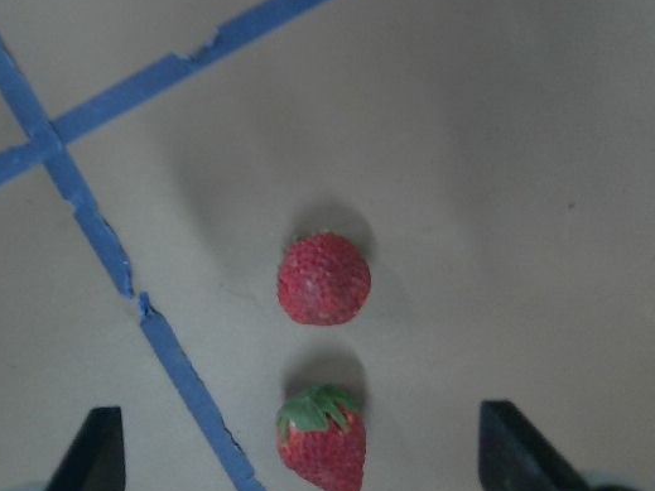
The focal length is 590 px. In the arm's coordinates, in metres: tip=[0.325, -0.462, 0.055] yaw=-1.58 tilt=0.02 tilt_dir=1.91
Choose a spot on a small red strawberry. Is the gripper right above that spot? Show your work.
Small red strawberry: at (319, 424)
Spot straight below the gripper: (290, 346)
Error right in the picture ≈ 0.009 m
Error up in the picture ≈ -0.019 m
Picture right, in the arm's axes = (cos(yaw), sin(yaw)) = (cos(-1.58), sin(-1.58)) = (-0.009, -1.000)
Picture up, in the arm's axes = (-sin(yaw), cos(yaw)) = (1.000, -0.009)
Move = error right × picture right + error up × picture up = 0.009 × (-0.009, -1.000) + (-0.019) × (1.000, -0.009) = (-0.019, -0.009) m
Goal = tip + move = (0.325, -0.462) + (-0.019, -0.009) = (0.306, -0.471) m
Length of the move = √((-0.019)² + (-0.009)²) = 0.021 m
Lined up (within 0.02 m)? 0.021 ≥ 0.02, so no
